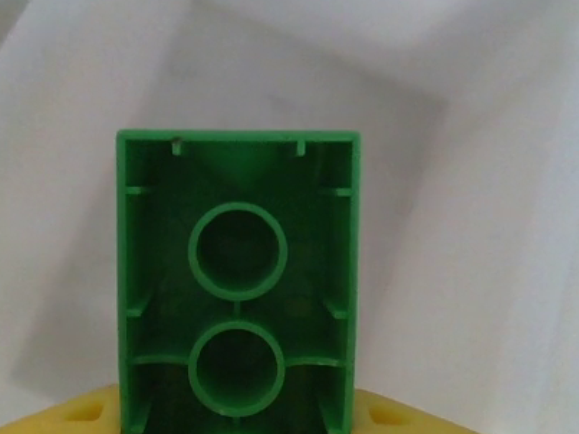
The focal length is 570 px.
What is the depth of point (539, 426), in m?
0.100
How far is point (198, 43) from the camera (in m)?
0.198
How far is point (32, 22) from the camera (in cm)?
11.4
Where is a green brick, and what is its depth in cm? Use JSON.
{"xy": [237, 222], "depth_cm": 8.7}
